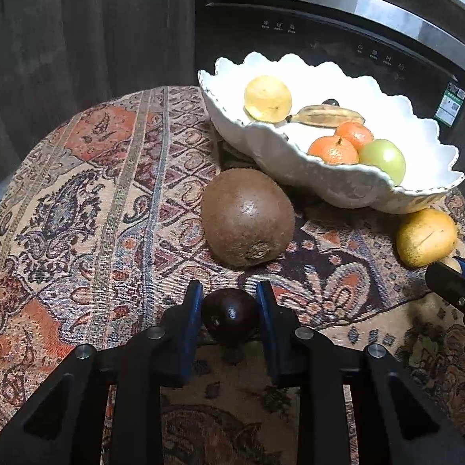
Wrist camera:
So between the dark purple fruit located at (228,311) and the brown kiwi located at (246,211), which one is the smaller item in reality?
the dark purple fruit
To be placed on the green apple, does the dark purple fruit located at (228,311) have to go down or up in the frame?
up
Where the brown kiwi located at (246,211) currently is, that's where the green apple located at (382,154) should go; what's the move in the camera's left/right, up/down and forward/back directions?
left: 120 millimeters; down: 53 millimeters; back: 43 millimeters
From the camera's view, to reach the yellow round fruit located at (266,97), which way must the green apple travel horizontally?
left
